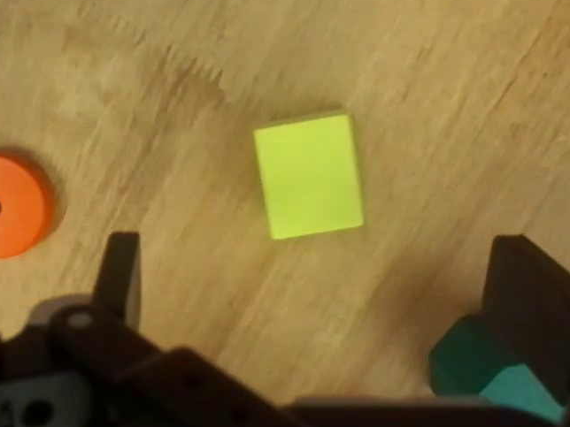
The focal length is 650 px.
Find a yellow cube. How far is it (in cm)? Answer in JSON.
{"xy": [310, 176], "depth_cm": 19.2}
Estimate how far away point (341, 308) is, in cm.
22.7
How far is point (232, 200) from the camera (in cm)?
22.4
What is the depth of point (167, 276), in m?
0.229
